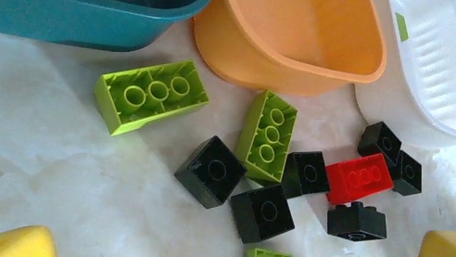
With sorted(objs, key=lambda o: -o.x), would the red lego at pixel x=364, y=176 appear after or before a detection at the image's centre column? before
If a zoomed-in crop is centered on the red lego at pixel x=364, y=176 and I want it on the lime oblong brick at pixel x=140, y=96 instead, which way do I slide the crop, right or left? left
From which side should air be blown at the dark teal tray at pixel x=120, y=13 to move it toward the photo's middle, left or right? left
